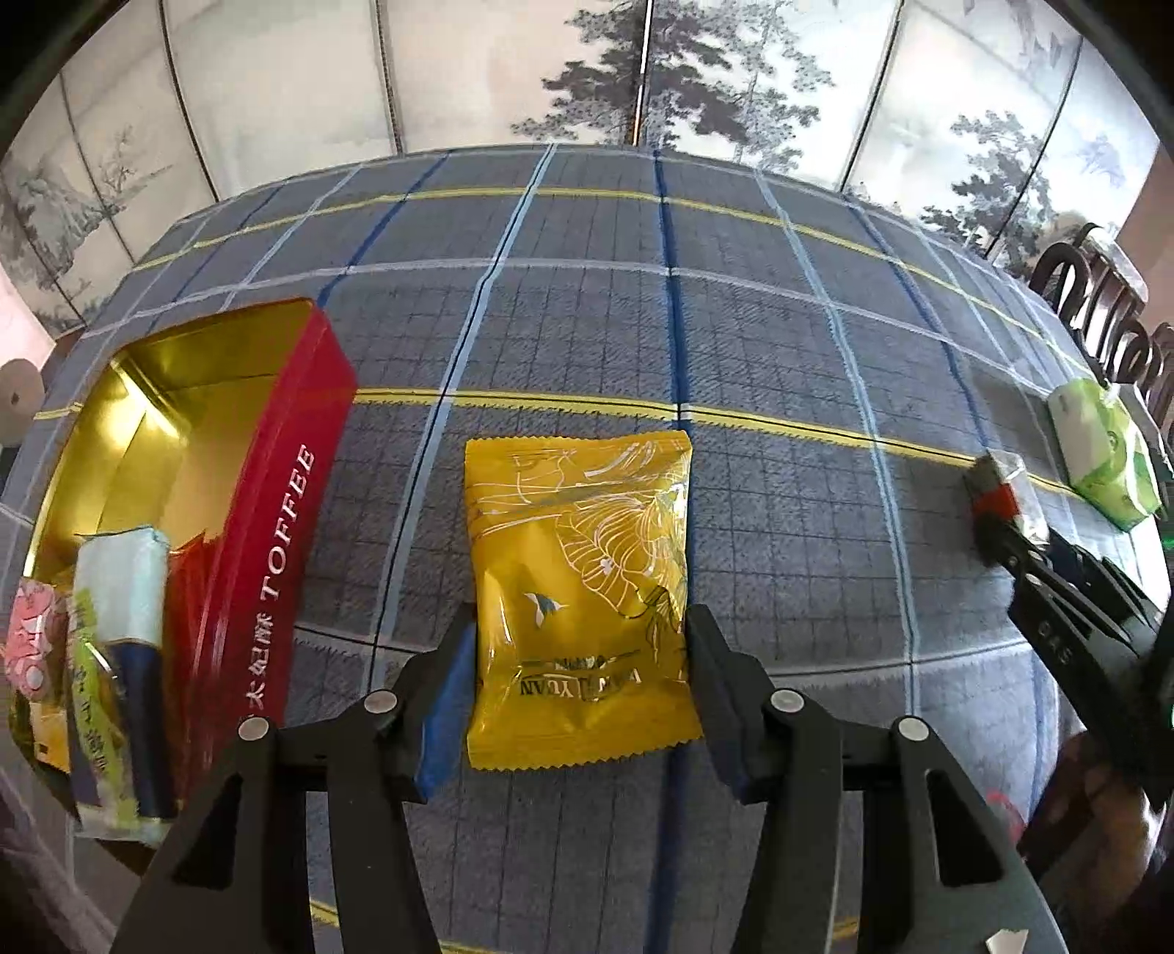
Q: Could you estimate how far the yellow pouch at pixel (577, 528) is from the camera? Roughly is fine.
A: Somewhere near 11 centimetres.
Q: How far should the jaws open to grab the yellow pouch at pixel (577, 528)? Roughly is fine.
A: About 5 centimetres, judging by the image.
